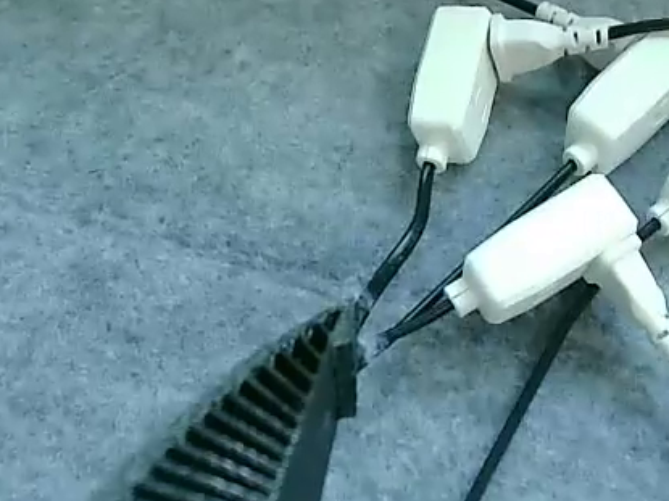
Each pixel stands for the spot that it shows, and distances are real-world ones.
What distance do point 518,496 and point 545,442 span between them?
18 millimetres

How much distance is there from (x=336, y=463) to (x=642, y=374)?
97 millimetres

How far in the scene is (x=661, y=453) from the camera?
0.681 feet

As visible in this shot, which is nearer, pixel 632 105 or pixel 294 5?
pixel 632 105

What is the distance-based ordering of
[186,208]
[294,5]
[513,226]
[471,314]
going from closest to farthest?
1. [513,226]
2. [471,314]
3. [186,208]
4. [294,5]

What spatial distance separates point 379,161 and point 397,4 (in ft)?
0.243

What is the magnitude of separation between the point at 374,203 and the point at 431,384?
0.217 ft

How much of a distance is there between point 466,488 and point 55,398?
0.131 meters

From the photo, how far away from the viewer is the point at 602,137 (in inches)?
8.81

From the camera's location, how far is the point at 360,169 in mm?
259

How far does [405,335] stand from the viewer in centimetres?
21.6

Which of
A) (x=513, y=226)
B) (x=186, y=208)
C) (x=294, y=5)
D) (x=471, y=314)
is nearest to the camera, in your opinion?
(x=513, y=226)

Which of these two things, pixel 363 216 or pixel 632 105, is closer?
pixel 632 105

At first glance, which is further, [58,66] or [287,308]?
[58,66]

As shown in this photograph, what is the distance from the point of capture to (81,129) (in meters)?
0.283

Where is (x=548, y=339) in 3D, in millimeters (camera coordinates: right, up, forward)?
(67, -28, 225)

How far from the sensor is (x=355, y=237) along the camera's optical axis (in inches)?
9.80

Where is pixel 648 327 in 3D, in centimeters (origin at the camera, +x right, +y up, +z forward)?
(8.8, -2.2, 19.9)

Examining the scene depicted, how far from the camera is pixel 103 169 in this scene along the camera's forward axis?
27.4 centimetres

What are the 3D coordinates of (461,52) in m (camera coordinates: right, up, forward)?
(0.043, 0.066, 0.239)

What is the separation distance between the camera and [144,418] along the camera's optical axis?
0.768 ft

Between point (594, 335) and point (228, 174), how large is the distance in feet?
0.452

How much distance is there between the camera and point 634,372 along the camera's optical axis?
0.218 metres
